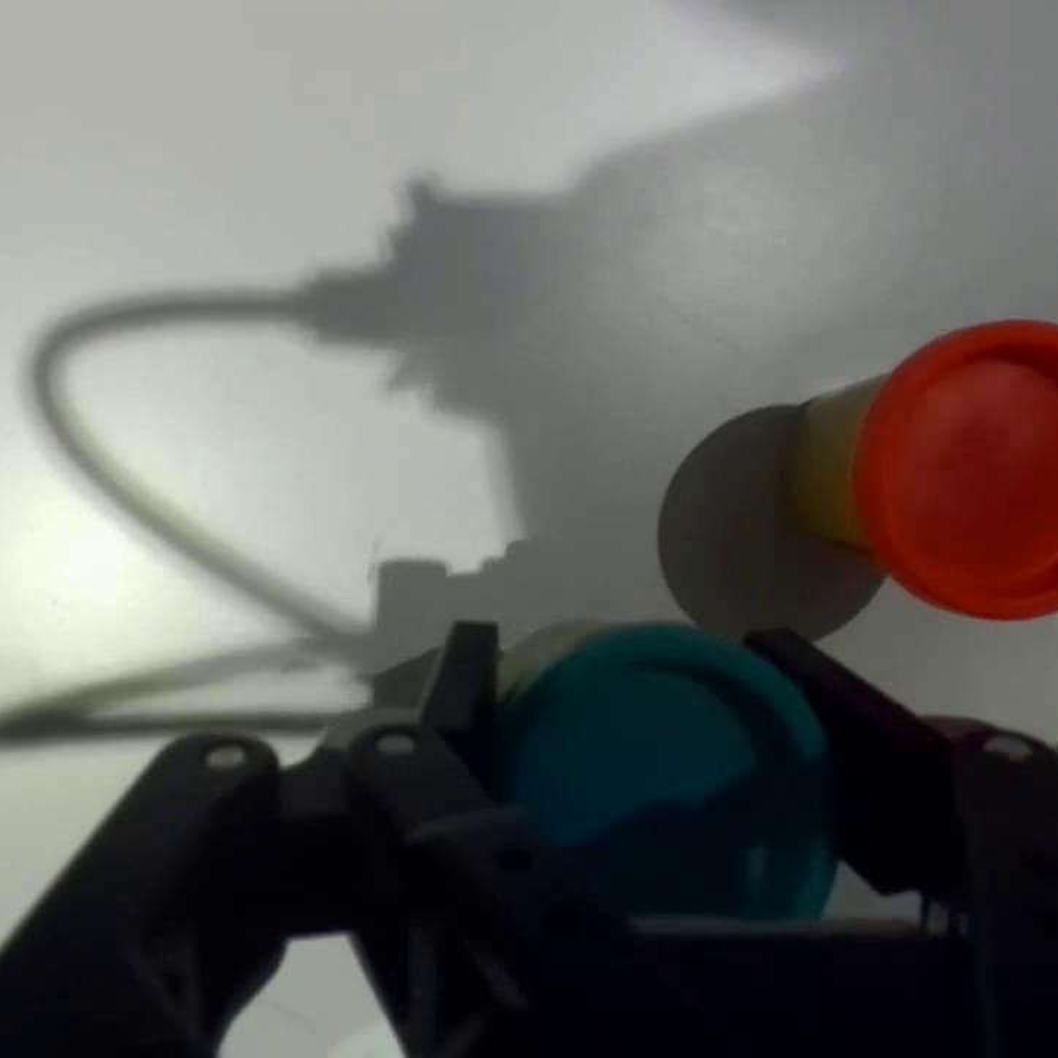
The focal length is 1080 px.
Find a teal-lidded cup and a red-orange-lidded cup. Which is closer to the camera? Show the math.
Teal-lidded cup: pixel (660, 739), depth ~ 14.0 cm
Red-orange-lidded cup: pixel (973, 465), depth ~ 18.9 cm
Comparison: 14.0 < 18.9
Answer: teal-lidded cup
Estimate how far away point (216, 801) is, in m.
0.110
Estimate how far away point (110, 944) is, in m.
0.091
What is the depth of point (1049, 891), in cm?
9.2
